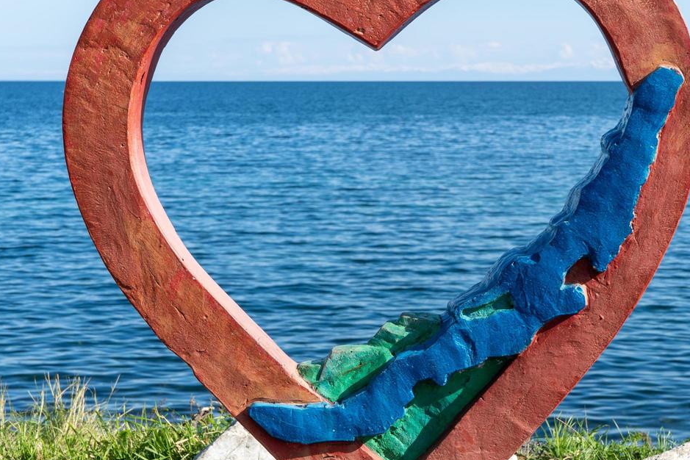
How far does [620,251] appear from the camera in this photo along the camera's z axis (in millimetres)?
3654

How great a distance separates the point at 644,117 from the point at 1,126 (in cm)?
6401

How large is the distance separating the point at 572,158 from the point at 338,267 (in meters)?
23.8

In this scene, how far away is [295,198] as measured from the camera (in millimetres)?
26421

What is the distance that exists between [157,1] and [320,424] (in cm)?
162

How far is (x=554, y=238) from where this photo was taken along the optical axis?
143 inches

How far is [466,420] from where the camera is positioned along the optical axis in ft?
12.5

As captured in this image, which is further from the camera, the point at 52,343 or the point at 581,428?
the point at 52,343

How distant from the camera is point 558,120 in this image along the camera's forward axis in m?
72.6

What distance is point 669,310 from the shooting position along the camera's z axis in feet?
45.4

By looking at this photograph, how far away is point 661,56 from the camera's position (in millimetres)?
3552

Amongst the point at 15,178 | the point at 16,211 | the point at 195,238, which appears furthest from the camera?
the point at 15,178

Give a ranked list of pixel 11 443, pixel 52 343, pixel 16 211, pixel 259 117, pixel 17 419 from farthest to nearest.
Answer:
pixel 259 117 → pixel 16 211 → pixel 52 343 → pixel 17 419 → pixel 11 443

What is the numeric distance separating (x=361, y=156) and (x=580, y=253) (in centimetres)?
3640

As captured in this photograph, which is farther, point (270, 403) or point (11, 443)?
point (11, 443)

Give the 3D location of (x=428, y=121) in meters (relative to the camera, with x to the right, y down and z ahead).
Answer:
(5.66, -7.32, 69.28)

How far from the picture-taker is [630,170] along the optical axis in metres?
3.58

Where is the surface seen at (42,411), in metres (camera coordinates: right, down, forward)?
(-2.19, 1.32, 7.57)

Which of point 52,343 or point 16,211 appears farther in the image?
point 16,211

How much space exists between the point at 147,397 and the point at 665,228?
7.67 metres

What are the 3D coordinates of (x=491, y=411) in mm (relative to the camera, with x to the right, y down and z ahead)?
(541, 668, 3794)

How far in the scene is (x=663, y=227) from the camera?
3.64 m

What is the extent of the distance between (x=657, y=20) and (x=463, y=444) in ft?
5.49
